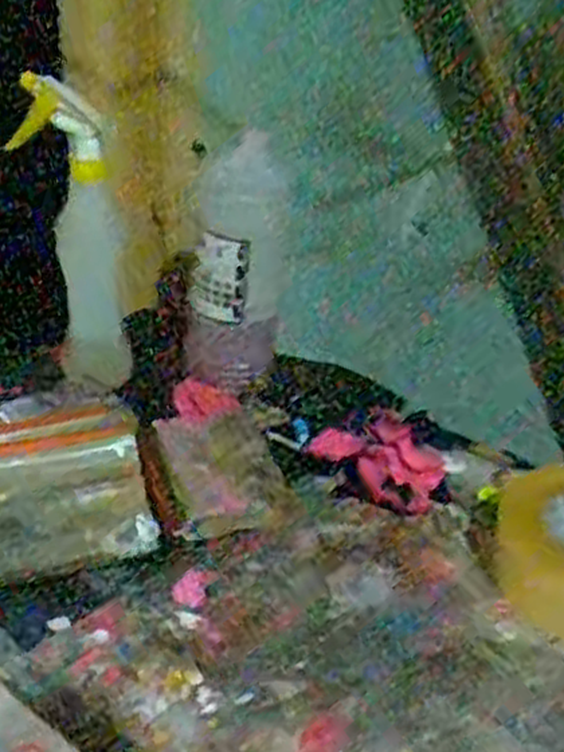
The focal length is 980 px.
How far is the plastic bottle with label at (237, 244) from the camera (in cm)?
82.7
